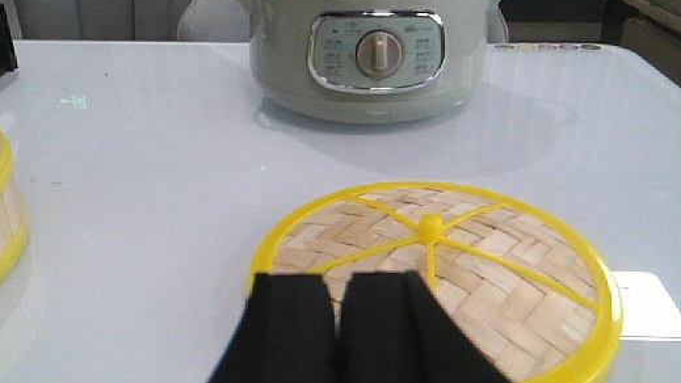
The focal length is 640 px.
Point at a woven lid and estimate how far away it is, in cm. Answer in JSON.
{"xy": [525, 286], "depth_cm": 35.8}
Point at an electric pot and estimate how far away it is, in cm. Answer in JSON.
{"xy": [368, 13], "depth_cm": 54.9}
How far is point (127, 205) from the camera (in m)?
0.496
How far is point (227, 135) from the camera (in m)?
0.609
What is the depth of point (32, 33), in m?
1.500
